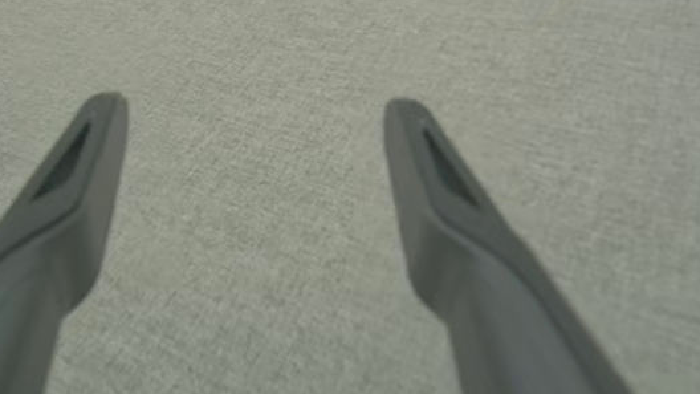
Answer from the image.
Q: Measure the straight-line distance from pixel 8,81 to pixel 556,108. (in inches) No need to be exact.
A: 9 in
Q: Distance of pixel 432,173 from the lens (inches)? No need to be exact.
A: 4 in
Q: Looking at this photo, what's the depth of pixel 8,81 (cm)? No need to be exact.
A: 27 cm
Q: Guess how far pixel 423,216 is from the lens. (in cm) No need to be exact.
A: 9 cm
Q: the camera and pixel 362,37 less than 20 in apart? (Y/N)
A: Y
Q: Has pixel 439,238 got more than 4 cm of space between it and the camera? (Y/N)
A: Y
